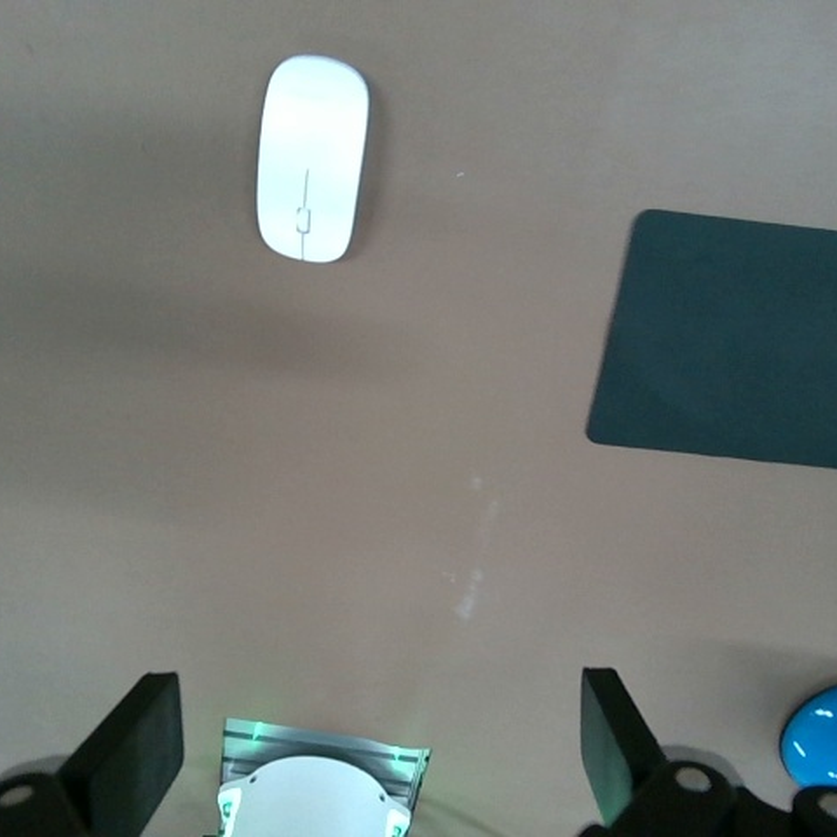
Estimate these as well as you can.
> Hey, how wide's the white mouse (cm)? Write numbers in words.
Six centimetres.
> Give the depth of the white mouse relative to the camera. Measure in cm. Write numbers in words.
Thirty-eight centimetres.
> How much does the white mouse measure along its longest side (cm)? Write numbers in words.
Eleven centimetres.
